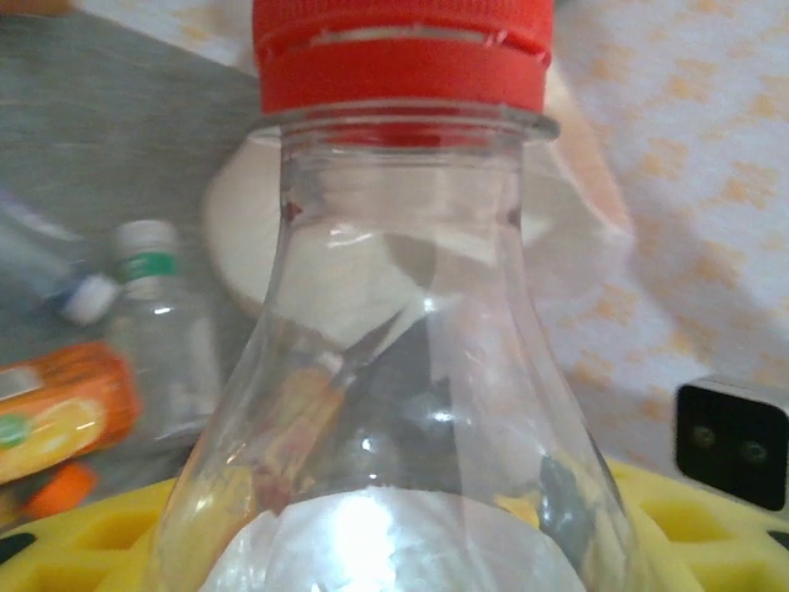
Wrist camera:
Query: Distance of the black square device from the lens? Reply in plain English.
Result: I'd estimate 18.5 cm.
